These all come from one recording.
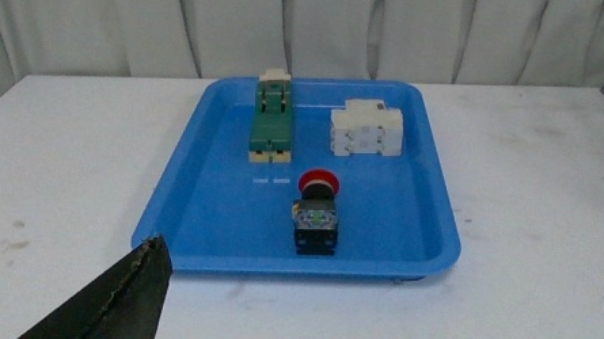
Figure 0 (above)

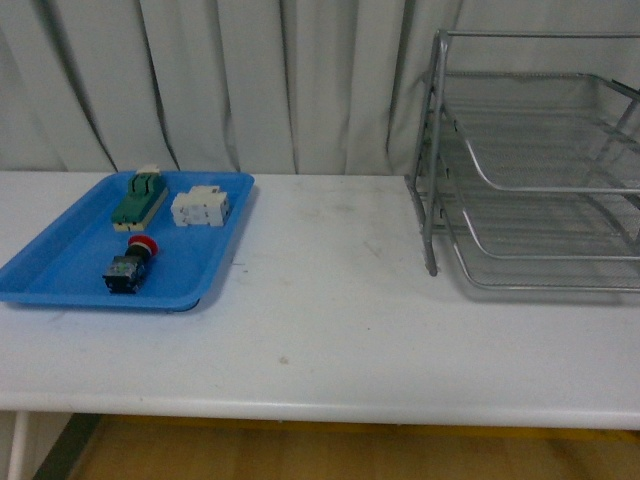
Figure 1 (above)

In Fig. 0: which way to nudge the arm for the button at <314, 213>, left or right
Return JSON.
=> {"estimate": "left"}
